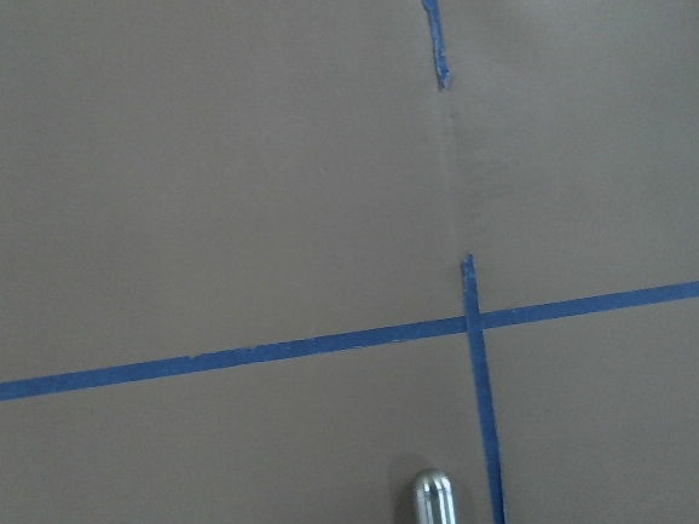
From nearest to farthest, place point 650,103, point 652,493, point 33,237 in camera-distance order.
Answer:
point 33,237, point 652,493, point 650,103

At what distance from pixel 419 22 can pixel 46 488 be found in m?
0.347

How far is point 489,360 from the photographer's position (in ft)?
1.107

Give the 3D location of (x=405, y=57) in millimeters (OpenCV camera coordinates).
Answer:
(35, -127, 350)

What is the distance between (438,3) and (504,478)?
29.5 centimetres

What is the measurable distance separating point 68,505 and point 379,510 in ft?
0.563

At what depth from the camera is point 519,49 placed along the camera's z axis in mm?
359

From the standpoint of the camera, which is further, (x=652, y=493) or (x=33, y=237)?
(x=652, y=493)

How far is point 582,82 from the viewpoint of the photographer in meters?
0.361

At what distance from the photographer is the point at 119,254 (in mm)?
322

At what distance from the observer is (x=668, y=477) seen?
0.342m

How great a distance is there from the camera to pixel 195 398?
0.318 metres

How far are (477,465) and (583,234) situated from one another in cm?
15.7

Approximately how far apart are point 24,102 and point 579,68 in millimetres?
337

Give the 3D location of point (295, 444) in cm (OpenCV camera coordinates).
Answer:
(-3.1, 10.5, 32.1)

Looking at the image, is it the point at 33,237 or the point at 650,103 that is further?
the point at 650,103

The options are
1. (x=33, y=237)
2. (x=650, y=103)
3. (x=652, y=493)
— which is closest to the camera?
(x=33, y=237)

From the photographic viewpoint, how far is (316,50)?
1.132 ft

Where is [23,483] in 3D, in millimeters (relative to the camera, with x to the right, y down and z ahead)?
(-177, 120, 305)

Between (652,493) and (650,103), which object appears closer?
(652,493)

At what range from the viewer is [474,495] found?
0.329m

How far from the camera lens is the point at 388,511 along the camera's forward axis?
1.058ft

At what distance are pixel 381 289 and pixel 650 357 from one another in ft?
0.575
